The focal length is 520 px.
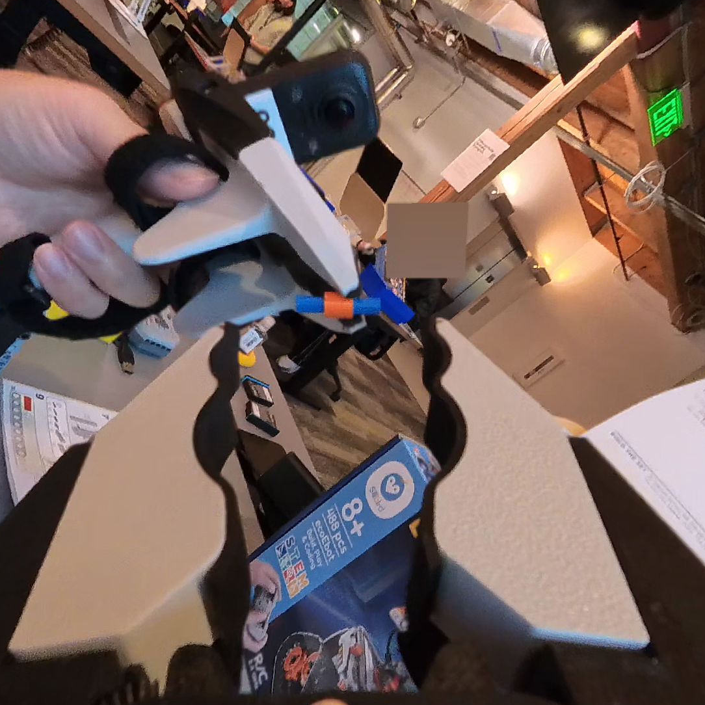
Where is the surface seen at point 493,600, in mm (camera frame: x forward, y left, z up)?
(65, -18, -32)

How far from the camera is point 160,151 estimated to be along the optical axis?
0.584ft

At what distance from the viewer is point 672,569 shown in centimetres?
7.0

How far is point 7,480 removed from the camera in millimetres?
378

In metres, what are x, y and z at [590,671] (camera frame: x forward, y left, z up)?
(0.058, -0.027, -0.036)

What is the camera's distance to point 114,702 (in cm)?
5.9

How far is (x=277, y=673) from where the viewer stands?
412 mm

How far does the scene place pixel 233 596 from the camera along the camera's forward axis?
0.075m

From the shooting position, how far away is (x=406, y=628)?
1.197 feet

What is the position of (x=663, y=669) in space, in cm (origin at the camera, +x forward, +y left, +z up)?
(5.9, -3.5, -3.6)

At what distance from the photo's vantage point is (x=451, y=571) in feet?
0.228

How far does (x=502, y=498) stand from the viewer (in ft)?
0.264
